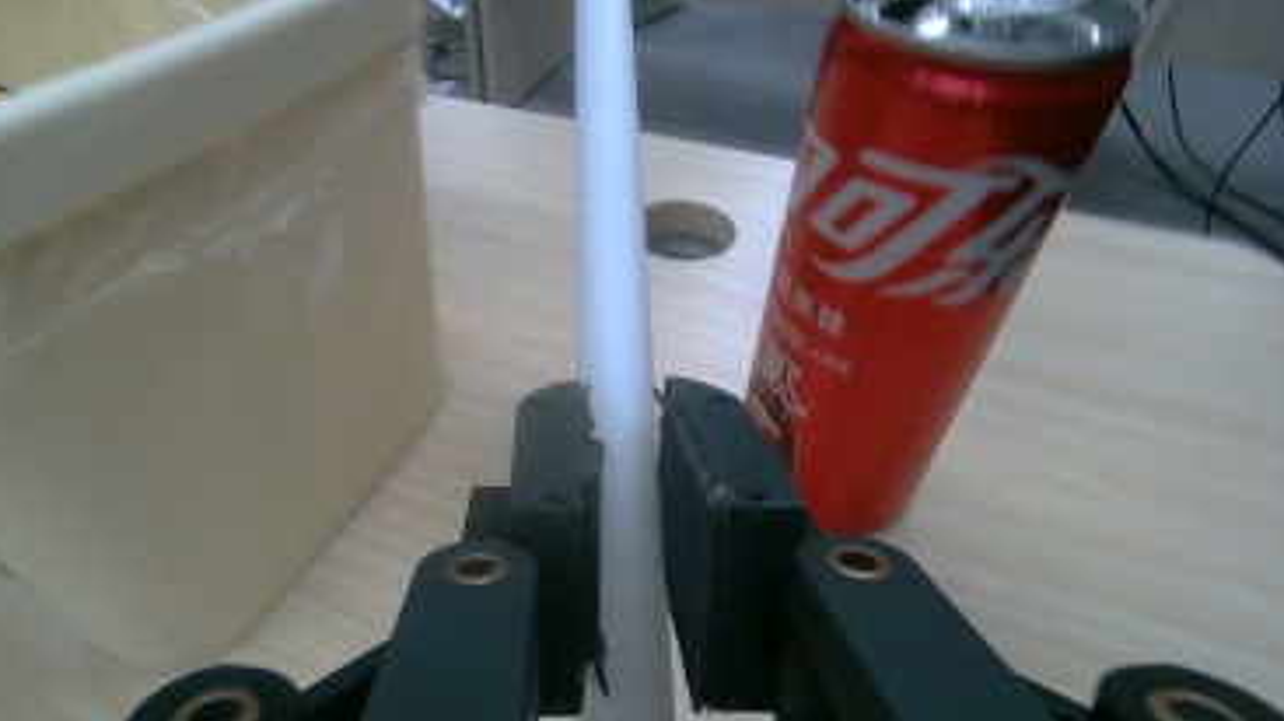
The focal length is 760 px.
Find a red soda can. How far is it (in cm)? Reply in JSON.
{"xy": [970, 75], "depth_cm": 13.4}
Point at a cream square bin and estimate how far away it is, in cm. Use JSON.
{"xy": [127, 379], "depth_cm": 14.6}
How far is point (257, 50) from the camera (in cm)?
14.1
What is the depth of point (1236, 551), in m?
0.23
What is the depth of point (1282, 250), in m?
1.39
